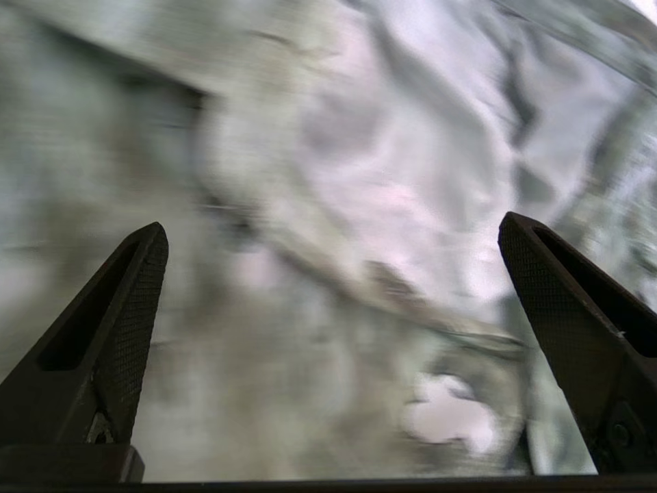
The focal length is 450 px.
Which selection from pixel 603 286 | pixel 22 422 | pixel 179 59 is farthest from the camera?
pixel 179 59

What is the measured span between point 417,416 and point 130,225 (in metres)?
0.154

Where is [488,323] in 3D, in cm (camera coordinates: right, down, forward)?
(9.3, 4.5, 26.6)

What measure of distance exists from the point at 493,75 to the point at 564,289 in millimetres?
221

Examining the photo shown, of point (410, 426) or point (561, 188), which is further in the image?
point (561, 188)

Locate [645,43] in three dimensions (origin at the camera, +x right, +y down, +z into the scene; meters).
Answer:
(0.179, -0.115, 0.268)

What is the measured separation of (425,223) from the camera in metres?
0.247

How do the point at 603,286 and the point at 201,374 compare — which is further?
the point at 201,374

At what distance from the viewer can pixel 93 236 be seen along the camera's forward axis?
0.441 ft

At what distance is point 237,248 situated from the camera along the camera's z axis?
0.168m

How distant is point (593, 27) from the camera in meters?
0.275

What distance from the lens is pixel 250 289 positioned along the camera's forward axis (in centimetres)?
17.4

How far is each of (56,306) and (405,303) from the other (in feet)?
0.518

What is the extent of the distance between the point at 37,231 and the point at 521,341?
0.873 ft

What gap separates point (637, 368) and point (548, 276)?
2.9cm

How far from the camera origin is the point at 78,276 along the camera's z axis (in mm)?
131

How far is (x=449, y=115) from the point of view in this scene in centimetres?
26.0

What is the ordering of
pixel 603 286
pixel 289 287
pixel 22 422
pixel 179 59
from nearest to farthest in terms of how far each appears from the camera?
pixel 22 422 → pixel 603 286 → pixel 179 59 → pixel 289 287

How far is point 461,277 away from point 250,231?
5.46 inches

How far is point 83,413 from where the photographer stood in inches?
2.62

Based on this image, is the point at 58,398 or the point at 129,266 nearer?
the point at 58,398

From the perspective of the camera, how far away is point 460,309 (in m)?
0.253

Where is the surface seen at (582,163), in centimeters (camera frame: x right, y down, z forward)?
(15.3, -5.1, 28.3)
